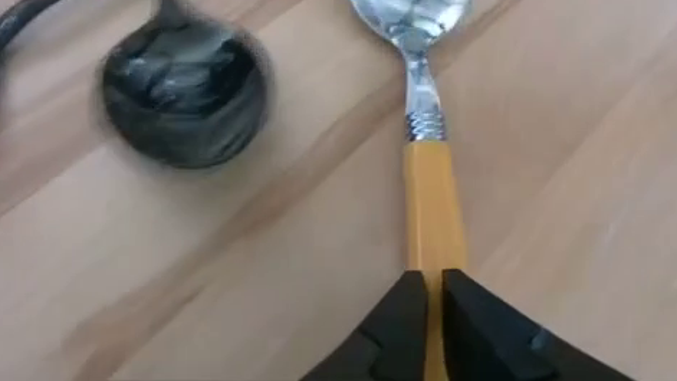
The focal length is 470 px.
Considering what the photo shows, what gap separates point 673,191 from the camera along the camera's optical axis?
112mm

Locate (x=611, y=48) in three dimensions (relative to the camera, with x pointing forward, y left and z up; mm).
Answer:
(123, -76, 40)

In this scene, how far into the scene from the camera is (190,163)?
0.333 feet

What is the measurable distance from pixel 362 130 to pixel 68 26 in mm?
73

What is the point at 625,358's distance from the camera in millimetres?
99

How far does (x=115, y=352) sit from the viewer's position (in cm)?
9.3

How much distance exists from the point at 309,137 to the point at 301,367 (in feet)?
0.162

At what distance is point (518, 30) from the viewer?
0.120 metres

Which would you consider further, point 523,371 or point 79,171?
point 79,171

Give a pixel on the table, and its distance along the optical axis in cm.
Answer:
(641, 163), 11.4 cm

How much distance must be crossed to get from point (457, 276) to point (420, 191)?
0.066ft

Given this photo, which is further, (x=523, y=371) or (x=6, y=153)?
(x=6, y=153)

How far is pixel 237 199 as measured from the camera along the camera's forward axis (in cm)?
10.2

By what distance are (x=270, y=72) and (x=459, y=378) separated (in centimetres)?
7.9

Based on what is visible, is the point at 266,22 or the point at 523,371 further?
the point at 266,22

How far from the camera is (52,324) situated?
94 mm

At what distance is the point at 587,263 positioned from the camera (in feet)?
0.344

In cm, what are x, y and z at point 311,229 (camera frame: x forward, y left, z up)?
(10.1, 0.6, -0.8)

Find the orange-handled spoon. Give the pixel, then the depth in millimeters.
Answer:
(424, 163), 103 millimeters
